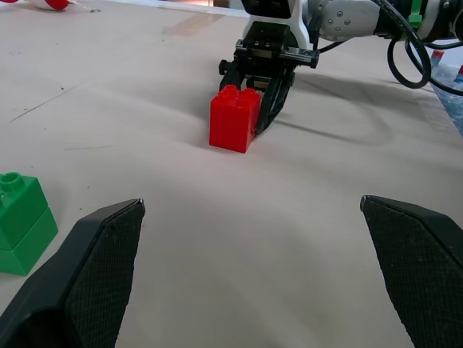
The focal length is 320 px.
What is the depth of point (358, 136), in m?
0.283
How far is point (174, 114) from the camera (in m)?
0.298
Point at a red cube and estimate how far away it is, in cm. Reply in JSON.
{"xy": [234, 119], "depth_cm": 24.1}
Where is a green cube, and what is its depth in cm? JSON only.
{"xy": [6, 220], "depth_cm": 13.8}
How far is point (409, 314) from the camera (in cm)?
7.6
